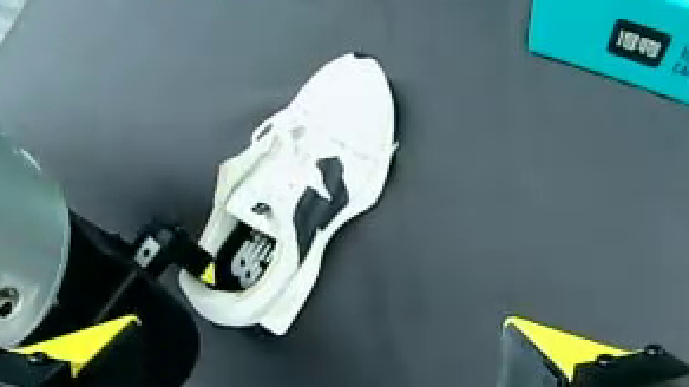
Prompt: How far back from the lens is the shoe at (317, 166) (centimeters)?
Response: ~43.5 centimeters

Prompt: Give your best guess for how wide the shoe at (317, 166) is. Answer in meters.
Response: ~0.116 meters

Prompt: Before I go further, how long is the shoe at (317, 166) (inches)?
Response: ~11.1 inches

